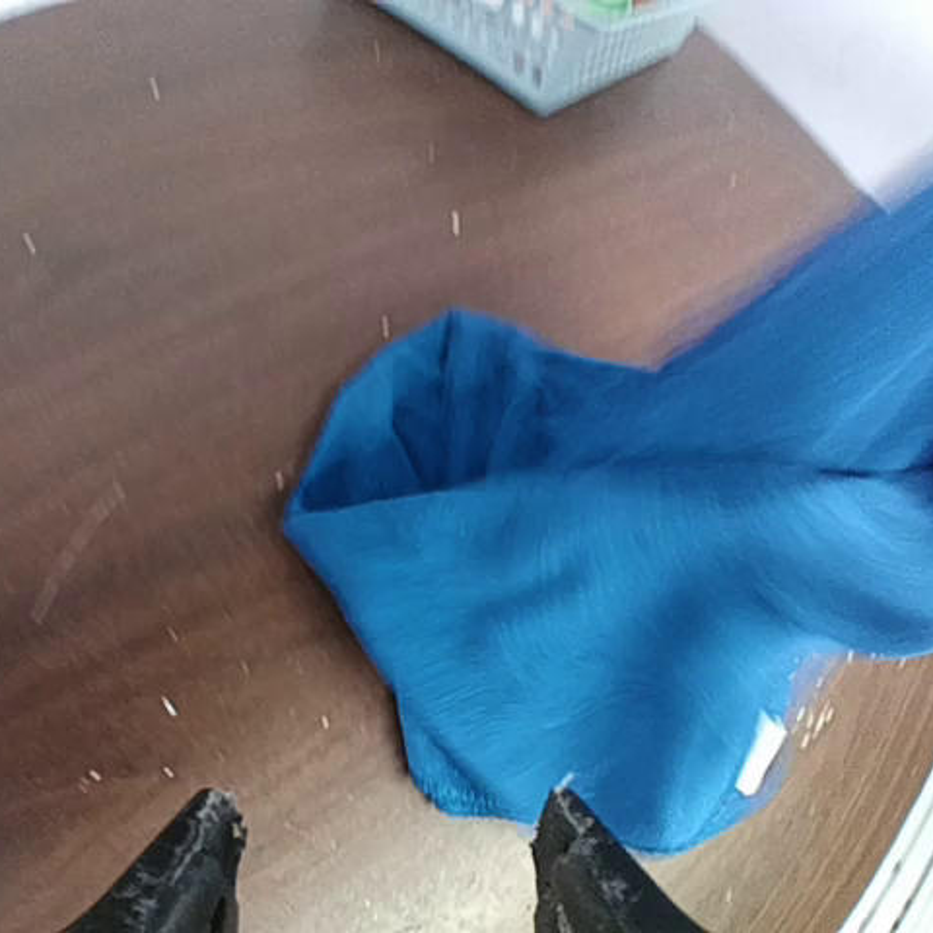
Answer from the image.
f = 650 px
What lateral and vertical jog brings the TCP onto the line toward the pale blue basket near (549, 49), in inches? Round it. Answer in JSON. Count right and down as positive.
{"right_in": 4, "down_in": -8}
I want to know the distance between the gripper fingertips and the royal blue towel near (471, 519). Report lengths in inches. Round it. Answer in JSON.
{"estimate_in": 5}
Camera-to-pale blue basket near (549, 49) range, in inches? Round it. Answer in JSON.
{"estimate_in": 13}
